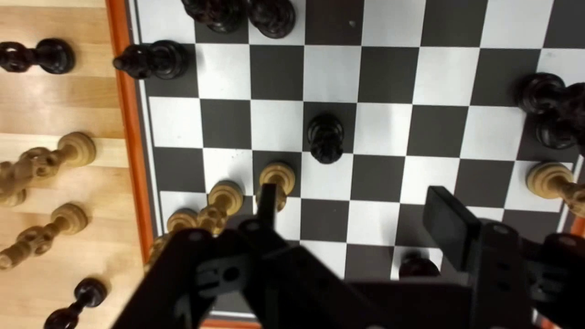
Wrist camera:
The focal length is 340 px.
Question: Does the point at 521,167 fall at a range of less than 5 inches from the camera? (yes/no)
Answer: No.

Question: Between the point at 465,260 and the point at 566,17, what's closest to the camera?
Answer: The point at 465,260.

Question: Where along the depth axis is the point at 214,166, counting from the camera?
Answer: 10.8 inches.

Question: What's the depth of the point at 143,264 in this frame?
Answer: 13.1 inches.

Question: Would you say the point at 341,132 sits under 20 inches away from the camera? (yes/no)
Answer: Yes.

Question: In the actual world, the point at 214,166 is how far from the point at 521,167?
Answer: 9.3 inches.

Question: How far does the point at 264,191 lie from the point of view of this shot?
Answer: 5.8 inches.

